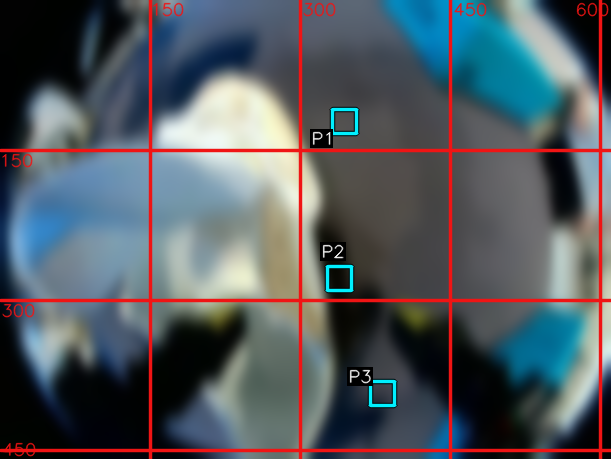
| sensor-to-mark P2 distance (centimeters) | 17.5 |
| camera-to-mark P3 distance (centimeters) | 17.3 |
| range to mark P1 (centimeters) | 18.0 |
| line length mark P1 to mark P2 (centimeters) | 15.5 |
